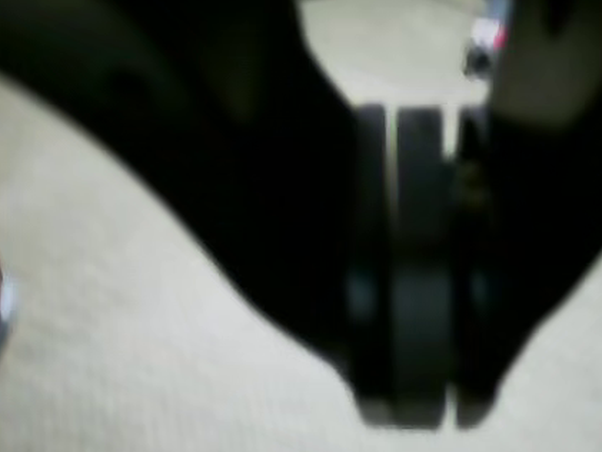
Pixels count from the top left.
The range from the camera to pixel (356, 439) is 798 millimeters.
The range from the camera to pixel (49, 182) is 1050 millimeters.
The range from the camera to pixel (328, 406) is 827 millimeters.
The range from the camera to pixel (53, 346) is 861 millimeters.
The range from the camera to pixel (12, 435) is 777 millimeters.
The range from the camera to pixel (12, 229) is 985 millimeters.
